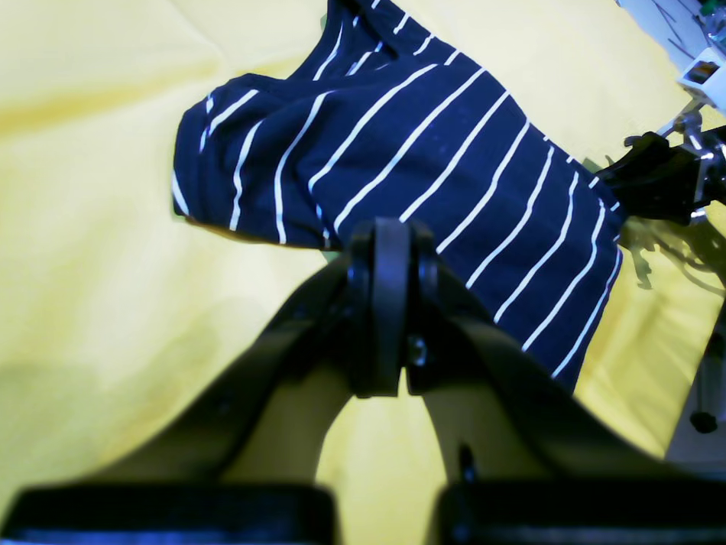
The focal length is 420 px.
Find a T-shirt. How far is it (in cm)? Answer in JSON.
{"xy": [422, 170], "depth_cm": 28.8}
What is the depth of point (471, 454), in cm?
7.5
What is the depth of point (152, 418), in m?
0.180
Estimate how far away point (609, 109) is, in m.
0.458
